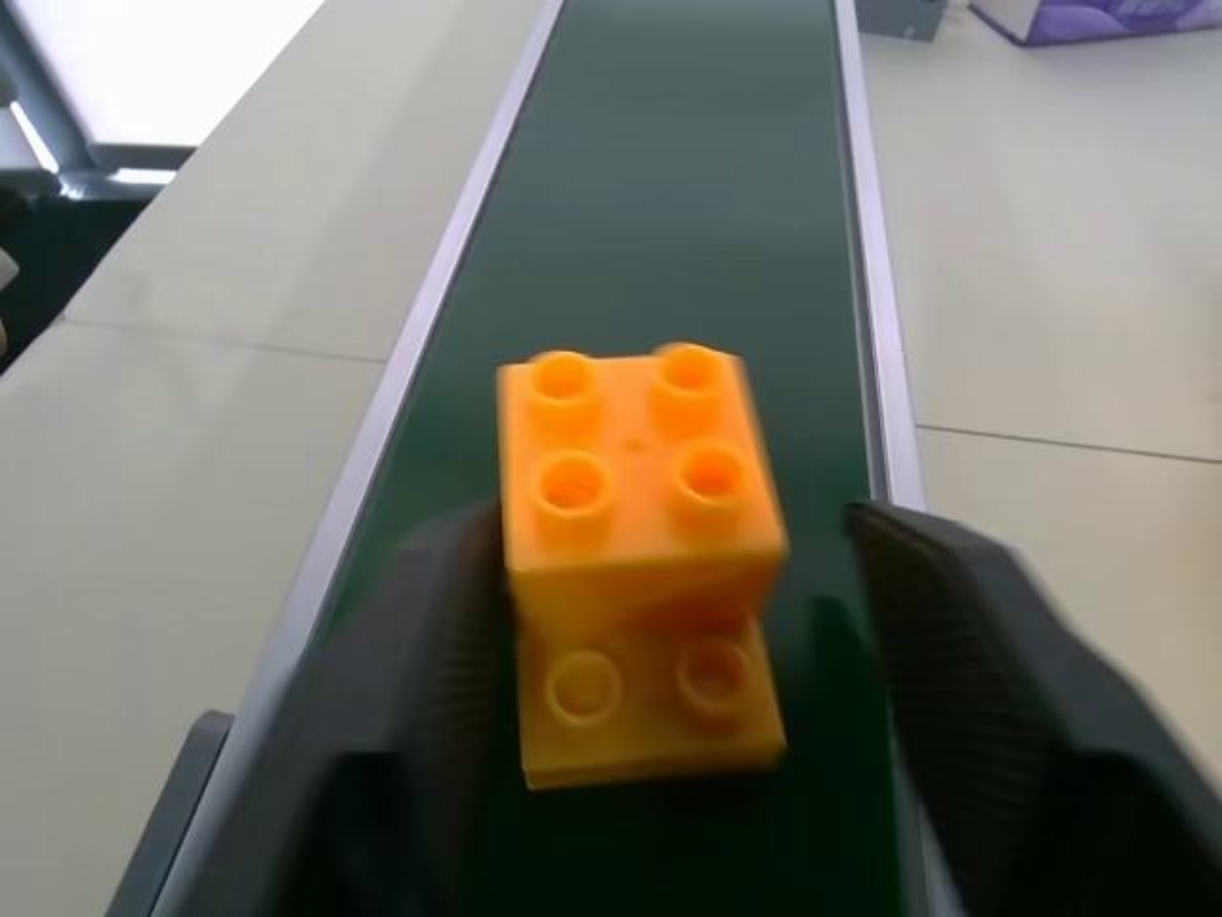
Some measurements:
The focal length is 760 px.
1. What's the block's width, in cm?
~3.1 centimetres.
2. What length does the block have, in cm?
~5.3 centimetres.
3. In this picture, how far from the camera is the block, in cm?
~8.4 centimetres.
